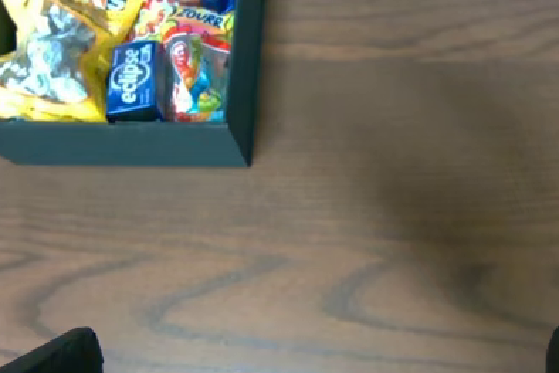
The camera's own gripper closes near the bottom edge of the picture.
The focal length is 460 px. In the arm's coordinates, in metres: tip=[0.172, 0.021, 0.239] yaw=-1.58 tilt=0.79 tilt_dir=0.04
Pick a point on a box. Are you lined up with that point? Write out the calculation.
Box: pixel (131, 143)
Spot straight below the gripper: (335, 366)
Offset right in the image ≈ -0.149 m
Offset up in the image ≈ 0.153 m
Image right, in the arm's axes = (cos(yaw), sin(yaw)) = (cos(-1.58), sin(-1.58)) = (-0.009, -1.000)
Image up, in the arm's axes = (-sin(yaw), cos(yaw)) = (1.000, -0.009)
Move = offset right × image right + offset up × image up = -0.149 × (-0.009, -1.000) + 0.153 × (1.000, -0.009) = (0.154, 0.148) m
Goal = tip + move = (0.172, 0.021) + (0.154, 0.148) = (0.326, 0.169) m
Length of the move = √(0.154² + 0.148²) = 0.214 m
Lined up (within 0.02 m)? 0.214 ≥ 0.02, so no
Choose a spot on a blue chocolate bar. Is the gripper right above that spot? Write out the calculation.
Blue chocolate bar: pixel (138, 80)
Spot straight below the gripper: (335, 366)
Offset right in the image ≈ -0.147 m
Offset up in the image ≈ 0.200 m
Image right, in the arm's axes = (cos(yaw), sin(yaw)) = (cos(-1.58), sin(-1.58)) = (-0.009, -1.000)
Image up, in the arm's axes = (-sin(yaw), cos(yaw)) = (1.000, -0.009)
Move = offset right × image right + offset up × image up = -0.147 × (-0.009, -1.000) + 0.200 × (1.000, -0.009) = (0.201, 0.145) m
Goal = tip + move = (0.172, 0.021) + (0.201, 0.145) = (0.373, 0.166) m
Length of the move = √(0.201² + 0.145²) = 0.248 m
Lined up (within 0.02 m)? 0.248 ≥ 0.02, so no
